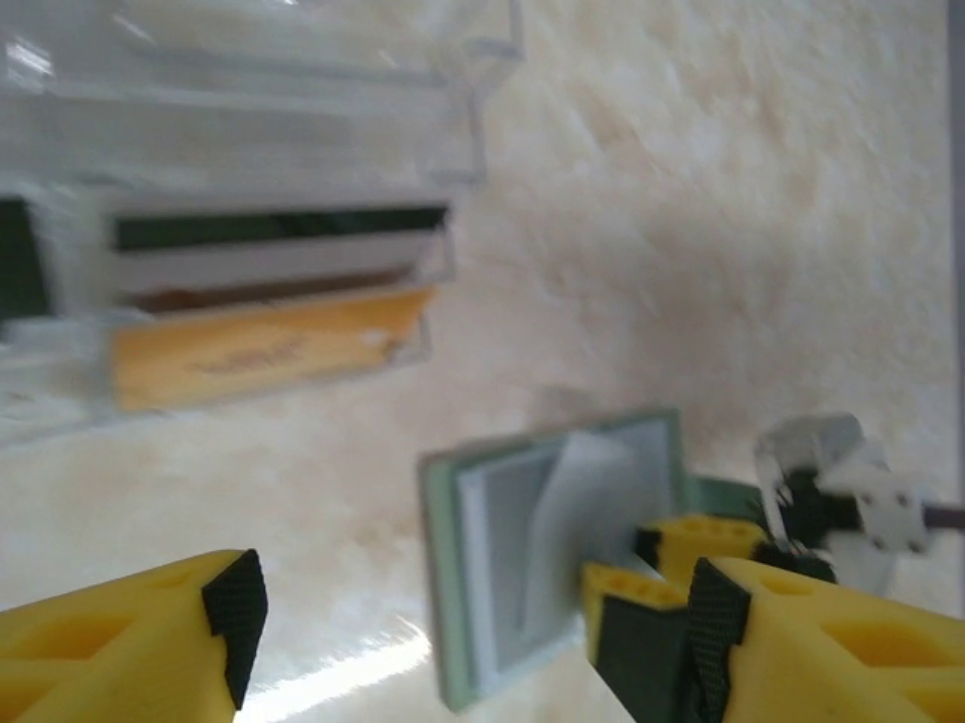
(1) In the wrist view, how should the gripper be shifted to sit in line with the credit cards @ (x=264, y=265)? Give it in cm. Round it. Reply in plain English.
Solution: That's 5 centimeters left and 3 centimeters up.
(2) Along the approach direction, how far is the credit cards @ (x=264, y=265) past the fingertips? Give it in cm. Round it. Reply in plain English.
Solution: 8 centimeters from the fingertips.
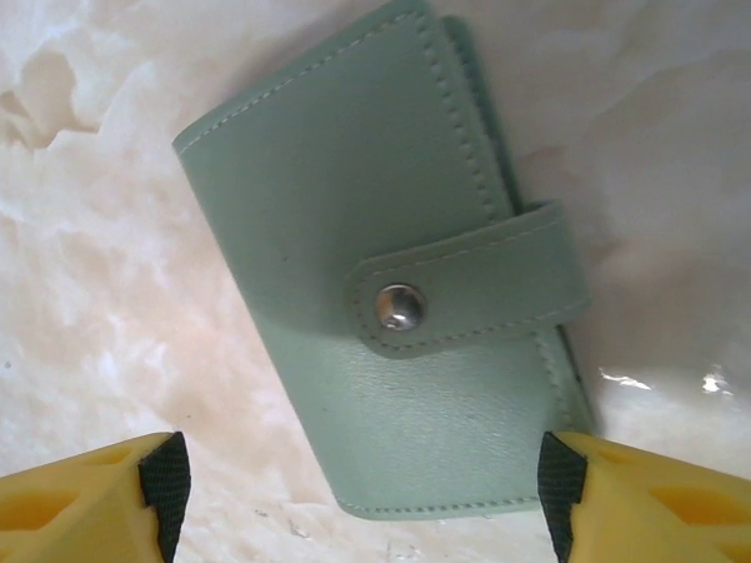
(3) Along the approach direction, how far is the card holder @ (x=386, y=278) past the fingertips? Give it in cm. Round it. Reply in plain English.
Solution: 2 centimeters from the fingertips.
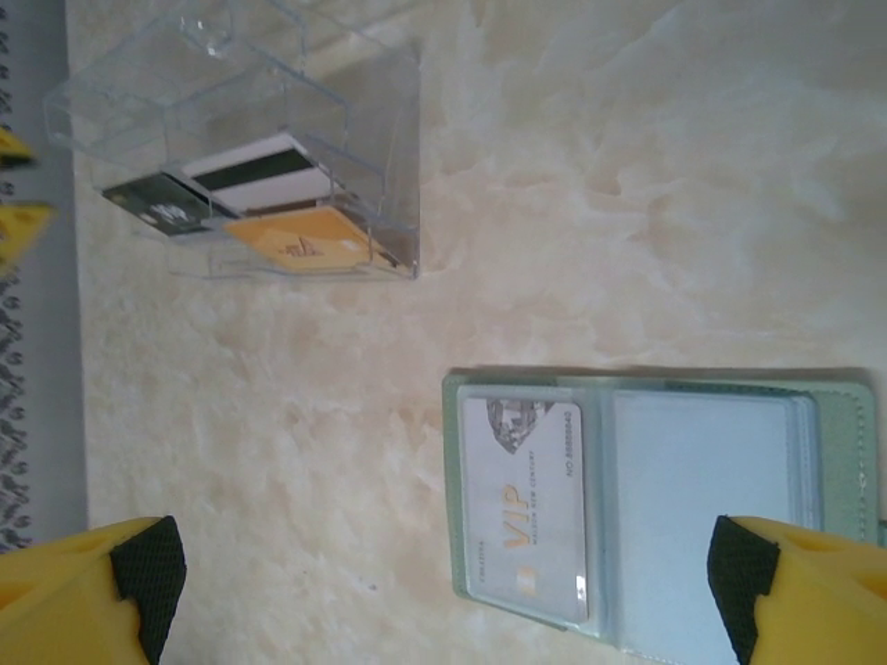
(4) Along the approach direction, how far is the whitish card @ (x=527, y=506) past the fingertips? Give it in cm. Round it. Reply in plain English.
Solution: 10 centimeters from the fingertips.
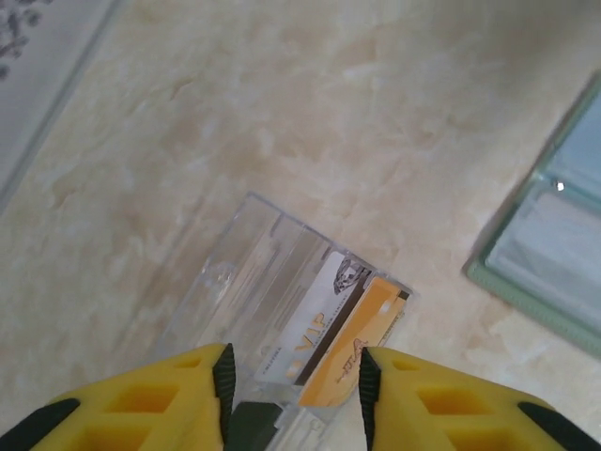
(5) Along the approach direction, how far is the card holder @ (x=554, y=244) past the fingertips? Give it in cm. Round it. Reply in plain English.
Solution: 13 centimeters from the fingertips.
